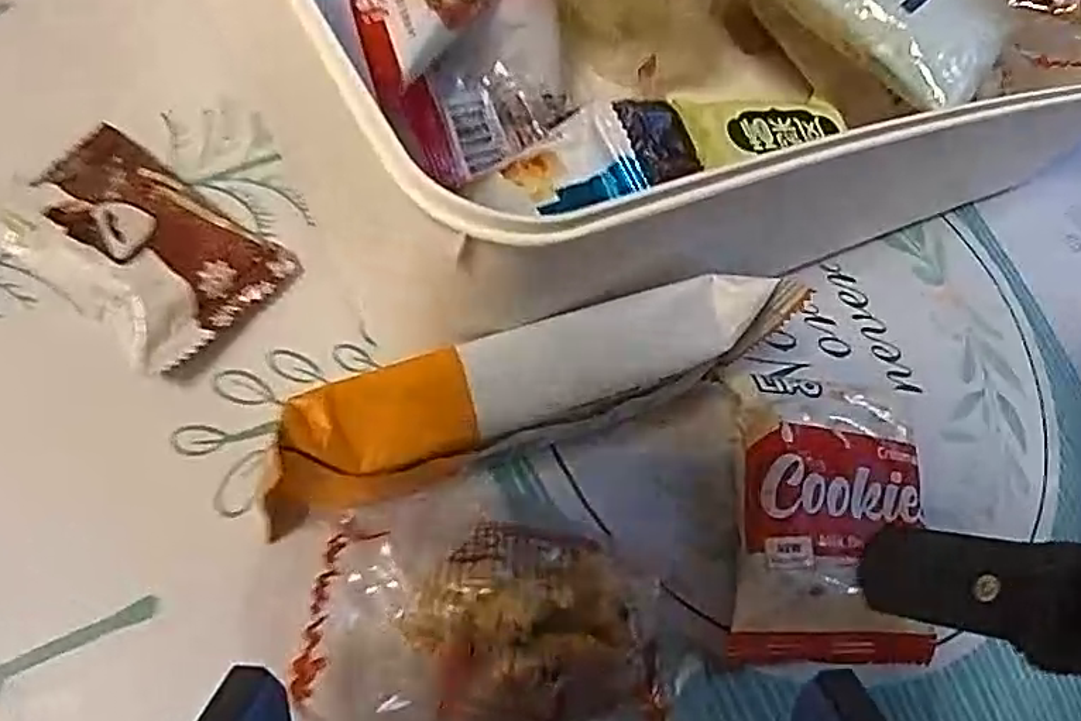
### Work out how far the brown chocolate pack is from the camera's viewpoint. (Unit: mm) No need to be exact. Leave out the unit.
201

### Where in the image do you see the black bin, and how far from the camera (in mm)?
black bin not found

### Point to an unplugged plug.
not in the image

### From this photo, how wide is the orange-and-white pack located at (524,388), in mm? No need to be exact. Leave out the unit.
23

